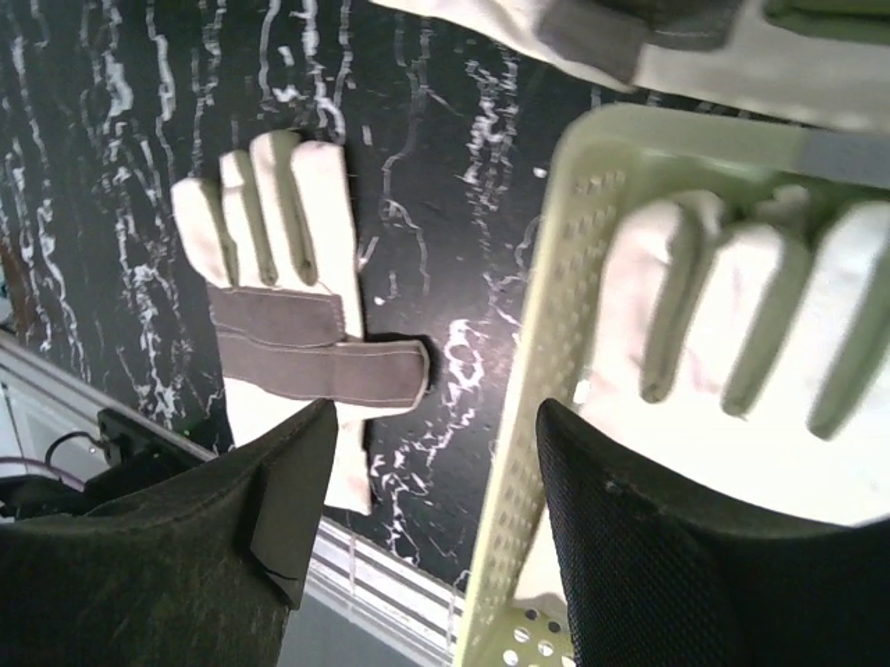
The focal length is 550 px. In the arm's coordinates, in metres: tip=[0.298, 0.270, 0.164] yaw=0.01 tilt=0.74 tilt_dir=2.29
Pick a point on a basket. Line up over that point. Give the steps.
Basket: pixel (647, 167)
Spot straight below the gripper: (542, 334)
Gap right in the image ≈ 0.020 m
Gap up in the image ≈ 0.062 m
Image right, in the arm's axes = (cos(yaw), sin(yaw)) = (cos(0.01), sin(0.01)) = (1.000, 0.010)
Image up, in the arm's axes = (-sin(yaw), cos(yaw)) = (-0.010, 1.000)
Move = gap right × image right + gap up × image up = 0.020 × (1.000, 0.010) + 0.062 × (-0.010, 1.000) = (0.019, 0.062) m
Goal = tip + move = (0.298, 0.270) + (0.019, 0.062) = (0.317, 0.332) m
Length of the move = √(0.019² + 0.062²) = 0.065 m
Lined up already (within 0.02 m)? 0.065 ≥ 0.02, so no
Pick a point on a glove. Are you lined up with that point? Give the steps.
Glove: pixel (270, 239)
Spot straight below the gripper: (542, 334)
Gap right in the image ≈ -0.201 m
Gap up in the image ≈ 0.014 m
Image right, in the arm's axes = (cos(yaw), sin(yaw)) = (cos(0.01), sin(0.01)) = (1.000, 0.010)
Image up, in the arm's axes = (-sin(yaw), cos(yaw)) = (-0.010, 1.000)
Move = gap right × image right + gap up × image up = -0.201 × (1.000, 0.010) + 0.014 × (-0.010, 1.000) = (-0.201, 0.012) m
Goal = tip + move = (0.298, 0.270) + (-0.201, 0.012) = (0.097, 0.282) m
Length of the move = √((-0.201)² + 0.012²) = 0.201 m
Lined up (within 0.02 m)? 0.201 ≥ 0.02, so no
